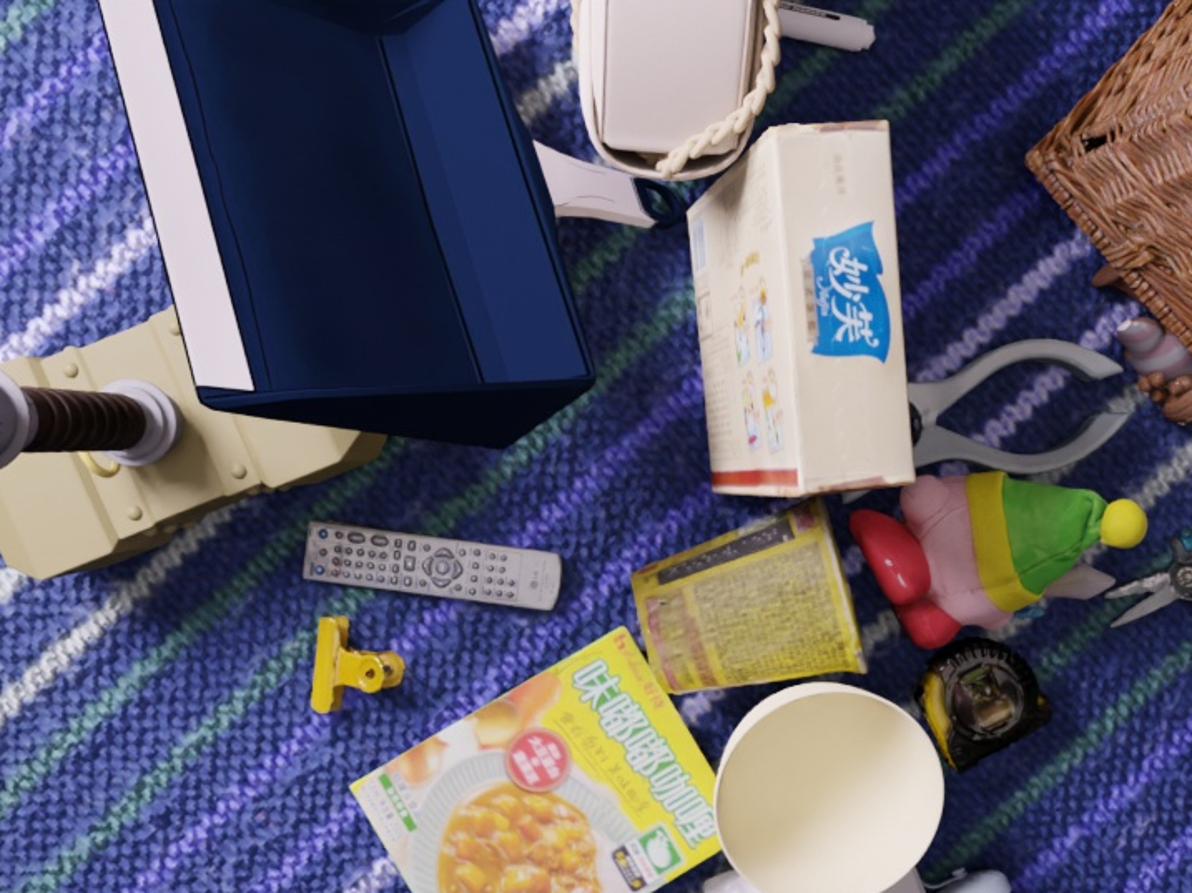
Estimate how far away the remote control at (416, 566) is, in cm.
81.9
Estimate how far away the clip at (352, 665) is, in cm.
81.3
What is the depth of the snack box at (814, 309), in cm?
72.6
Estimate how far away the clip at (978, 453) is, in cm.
83.0
